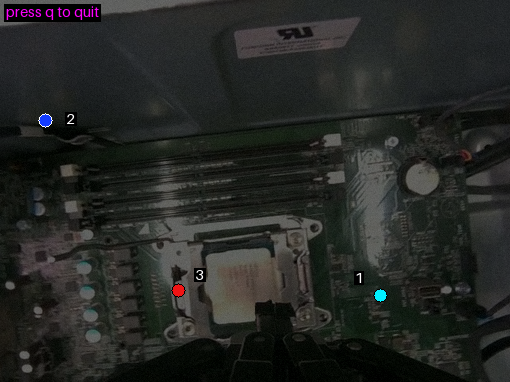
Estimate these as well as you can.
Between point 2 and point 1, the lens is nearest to point 2.
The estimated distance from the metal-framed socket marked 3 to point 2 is 4.4 inches.
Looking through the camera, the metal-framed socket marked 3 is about 7.3 inches away.
